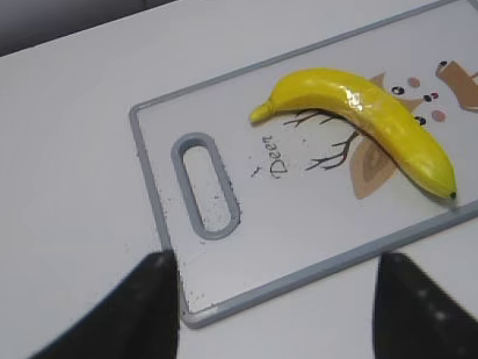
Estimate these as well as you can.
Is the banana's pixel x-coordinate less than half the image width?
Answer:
no
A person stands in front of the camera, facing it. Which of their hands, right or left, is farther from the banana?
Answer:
right
